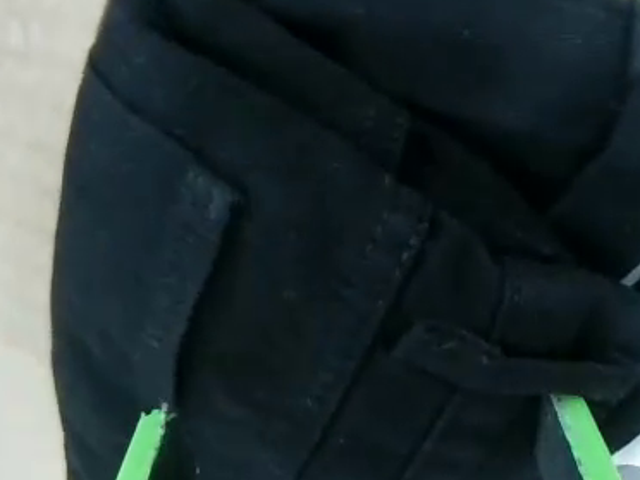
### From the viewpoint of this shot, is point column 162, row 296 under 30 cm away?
yes

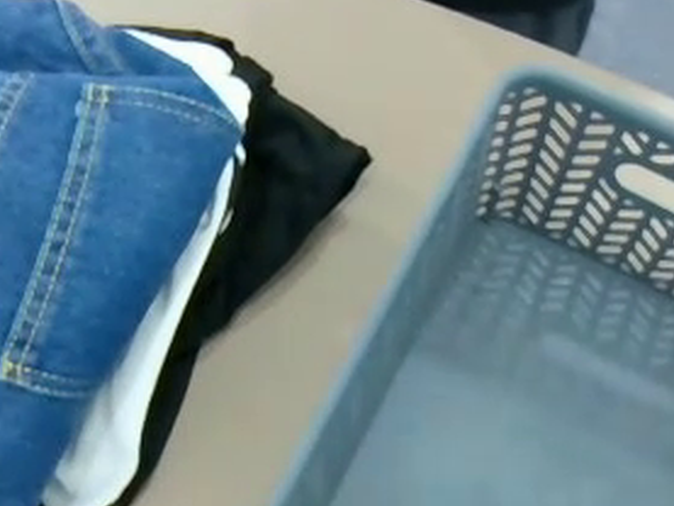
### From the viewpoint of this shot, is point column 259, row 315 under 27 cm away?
no

